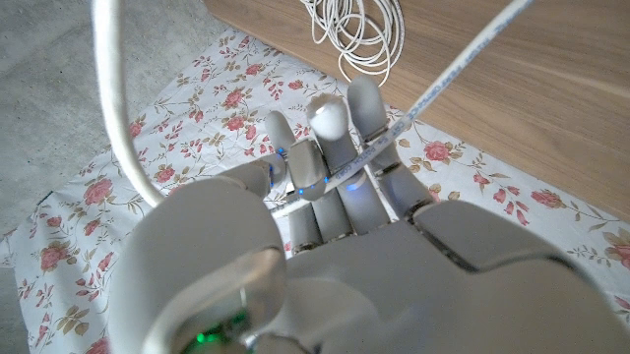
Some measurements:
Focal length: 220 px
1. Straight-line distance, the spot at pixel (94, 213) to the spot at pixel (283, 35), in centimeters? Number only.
67.1
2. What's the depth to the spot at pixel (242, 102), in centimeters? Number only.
65.0
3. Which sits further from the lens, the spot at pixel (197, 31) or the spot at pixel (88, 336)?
spot at pixel (197, 31)
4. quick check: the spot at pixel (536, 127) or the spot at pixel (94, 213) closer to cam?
spot at pixel (536, 127)
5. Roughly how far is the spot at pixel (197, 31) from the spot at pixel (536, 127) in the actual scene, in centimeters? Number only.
103.6
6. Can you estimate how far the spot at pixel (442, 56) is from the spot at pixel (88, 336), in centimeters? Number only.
79.3
